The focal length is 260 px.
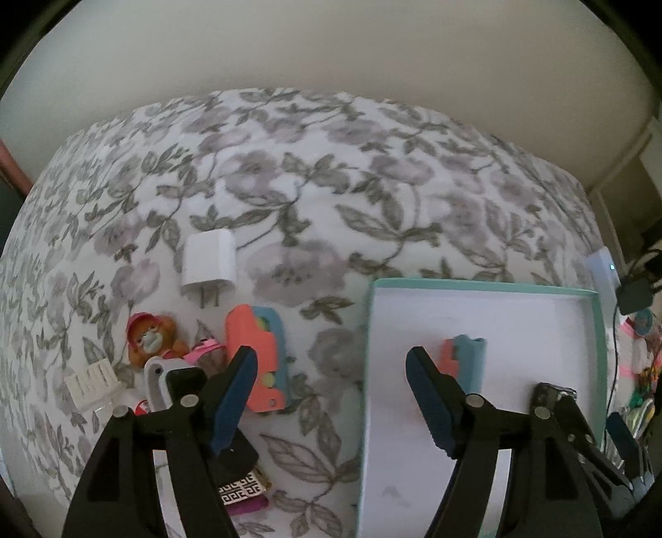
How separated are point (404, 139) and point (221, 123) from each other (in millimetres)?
235

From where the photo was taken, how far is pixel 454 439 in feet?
0.197

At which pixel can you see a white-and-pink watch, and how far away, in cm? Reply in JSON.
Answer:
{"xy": [206, 349], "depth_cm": 14.9}

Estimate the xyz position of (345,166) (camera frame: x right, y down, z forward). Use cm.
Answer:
(1.5, -11.8, 23.5)

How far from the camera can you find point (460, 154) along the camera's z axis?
10.10 inches

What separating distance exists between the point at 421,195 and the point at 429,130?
0.428 ft

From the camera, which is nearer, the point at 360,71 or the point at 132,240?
the point at 132,240

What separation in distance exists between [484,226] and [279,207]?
20.1cm

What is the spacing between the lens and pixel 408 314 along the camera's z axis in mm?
185

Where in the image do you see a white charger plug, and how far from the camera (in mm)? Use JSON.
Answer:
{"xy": [209, 263], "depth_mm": 170}

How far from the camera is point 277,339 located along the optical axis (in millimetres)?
164

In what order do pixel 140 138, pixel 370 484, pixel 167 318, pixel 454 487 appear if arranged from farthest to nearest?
pixel 140 138 → pixel 167 318 → pixel 370 484 → pixel 454 487

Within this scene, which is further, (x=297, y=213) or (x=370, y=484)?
(x=297, y=213)

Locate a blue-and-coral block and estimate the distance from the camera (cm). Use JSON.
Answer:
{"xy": [466, 360], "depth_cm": 13.9}

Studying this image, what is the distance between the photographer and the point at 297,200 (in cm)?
21.8

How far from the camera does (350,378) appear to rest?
0.172m

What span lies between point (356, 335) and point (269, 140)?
0.228 metres

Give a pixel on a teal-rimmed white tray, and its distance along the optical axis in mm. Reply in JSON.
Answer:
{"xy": [488, 288], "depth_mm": 174}

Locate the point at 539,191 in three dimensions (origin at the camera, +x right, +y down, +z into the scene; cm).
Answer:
(29.6, -13.2, 25.1)

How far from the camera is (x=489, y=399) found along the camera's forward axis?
6.41 inches

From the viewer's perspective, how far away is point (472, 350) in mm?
139
